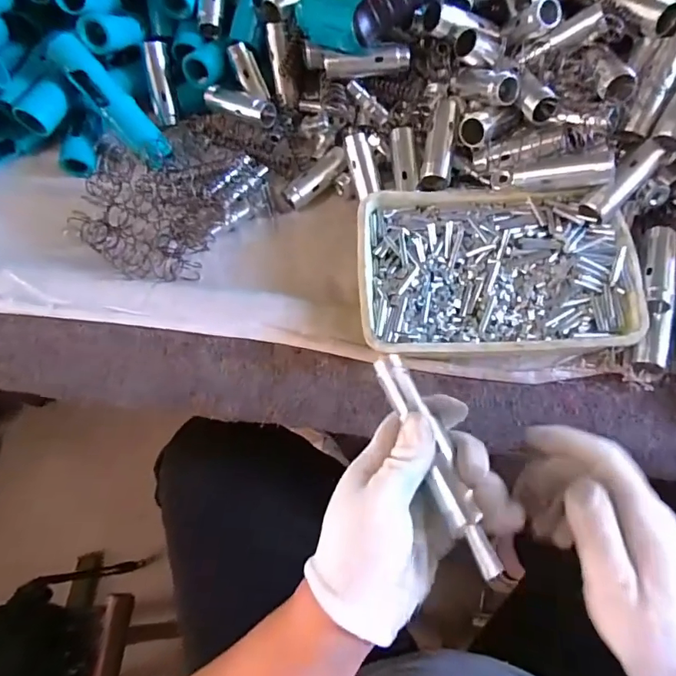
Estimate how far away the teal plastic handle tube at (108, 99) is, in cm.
40.7
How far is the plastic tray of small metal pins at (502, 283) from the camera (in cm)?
36.6
